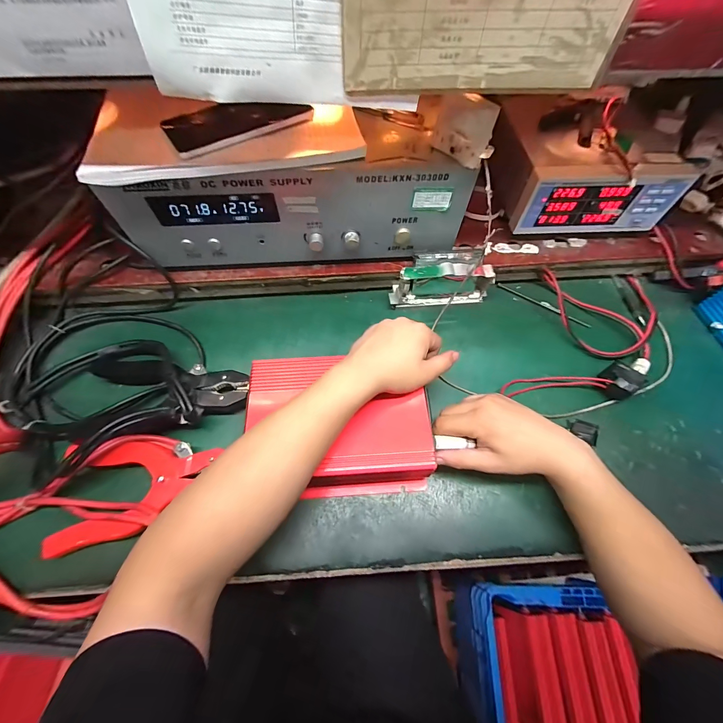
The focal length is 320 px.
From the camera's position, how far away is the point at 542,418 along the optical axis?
34.1 cm

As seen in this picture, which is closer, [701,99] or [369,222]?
[369,222]

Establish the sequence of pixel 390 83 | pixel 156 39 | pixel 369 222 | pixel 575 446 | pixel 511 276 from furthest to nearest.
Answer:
pixel 511 276 → pixel 369 222 → pixel 575 446 → pixel 390 83 → pixel 156 39

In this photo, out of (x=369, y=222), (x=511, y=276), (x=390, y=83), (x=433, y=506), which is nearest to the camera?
(x=390, y=83)

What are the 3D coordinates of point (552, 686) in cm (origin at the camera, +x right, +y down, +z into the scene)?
(39.3, 66.7, 65.5)

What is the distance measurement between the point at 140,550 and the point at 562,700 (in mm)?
878

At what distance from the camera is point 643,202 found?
0.441 meters

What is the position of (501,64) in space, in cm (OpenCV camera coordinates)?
(11.3, -24.1, 25.8)

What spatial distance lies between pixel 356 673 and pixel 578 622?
55.0 centimetres

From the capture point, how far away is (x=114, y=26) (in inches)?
8.80

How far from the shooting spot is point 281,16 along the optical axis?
0.222 metres

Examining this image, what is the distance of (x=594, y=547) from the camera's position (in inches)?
12.63

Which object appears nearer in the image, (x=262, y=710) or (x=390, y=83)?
(x=390, y=83)

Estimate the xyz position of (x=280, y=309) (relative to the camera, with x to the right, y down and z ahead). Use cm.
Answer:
(-12.8, -8.2, 50.6)

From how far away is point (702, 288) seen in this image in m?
0.497

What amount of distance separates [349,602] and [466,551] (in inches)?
10.25

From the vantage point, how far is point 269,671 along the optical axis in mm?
440

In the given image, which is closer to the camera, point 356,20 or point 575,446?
point 356,20

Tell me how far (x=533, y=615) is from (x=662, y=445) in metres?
0.561

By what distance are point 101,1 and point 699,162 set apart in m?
0.849

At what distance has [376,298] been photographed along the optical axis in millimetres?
510

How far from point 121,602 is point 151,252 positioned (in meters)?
0.380

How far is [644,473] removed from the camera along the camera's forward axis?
1.288 feet
